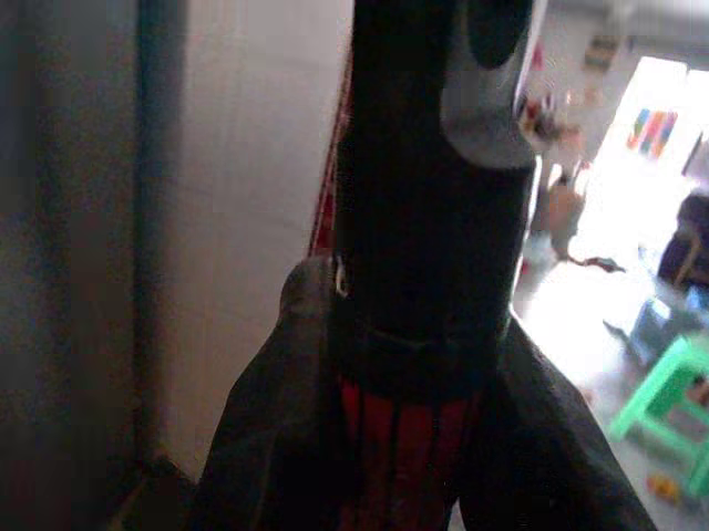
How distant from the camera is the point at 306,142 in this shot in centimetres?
65.0

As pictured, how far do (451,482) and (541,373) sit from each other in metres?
0.021

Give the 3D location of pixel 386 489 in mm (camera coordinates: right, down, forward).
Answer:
(4, 32, 65)

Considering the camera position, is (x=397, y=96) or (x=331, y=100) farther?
(x=331, y=100)

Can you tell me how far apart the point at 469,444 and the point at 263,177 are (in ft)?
2.236

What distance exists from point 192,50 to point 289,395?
0.757 m

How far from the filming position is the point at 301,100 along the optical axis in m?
0.634

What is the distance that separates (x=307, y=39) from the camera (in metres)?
0.607

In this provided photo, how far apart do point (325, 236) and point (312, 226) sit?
0.082ft

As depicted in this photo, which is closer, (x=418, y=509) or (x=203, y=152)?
(x=418, y=509)

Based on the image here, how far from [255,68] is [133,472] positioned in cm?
84.0

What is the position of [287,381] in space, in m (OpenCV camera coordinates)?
(-0.009, 0.015, 0.061)

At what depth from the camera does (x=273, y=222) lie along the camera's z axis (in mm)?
720

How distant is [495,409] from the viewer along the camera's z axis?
2.36 inches

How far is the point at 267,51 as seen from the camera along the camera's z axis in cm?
63.8

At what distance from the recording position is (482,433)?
0.202ft

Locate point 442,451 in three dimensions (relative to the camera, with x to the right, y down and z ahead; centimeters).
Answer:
(1.2, 2.5, 6.2)

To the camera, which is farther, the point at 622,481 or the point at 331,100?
the point at 331,100

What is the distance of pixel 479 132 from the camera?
2.38 inches

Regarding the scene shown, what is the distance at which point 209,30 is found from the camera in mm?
665

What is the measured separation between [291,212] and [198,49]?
0.928 ft
